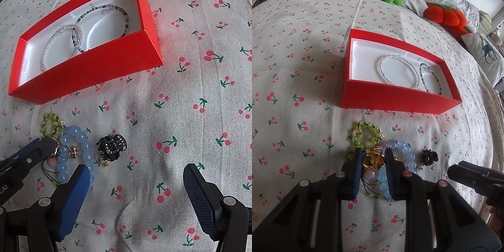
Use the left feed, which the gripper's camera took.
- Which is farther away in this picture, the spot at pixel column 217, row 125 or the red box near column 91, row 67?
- The red box near column 91, row 67
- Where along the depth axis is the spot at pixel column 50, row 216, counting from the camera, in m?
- 0.070 meters
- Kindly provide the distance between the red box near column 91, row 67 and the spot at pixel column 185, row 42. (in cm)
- 9.4 centimeters
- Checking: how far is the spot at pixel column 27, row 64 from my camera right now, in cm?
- 20.1 centimeters
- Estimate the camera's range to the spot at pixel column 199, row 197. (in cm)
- 8.2 centimeters
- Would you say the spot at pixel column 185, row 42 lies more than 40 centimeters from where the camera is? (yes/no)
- No
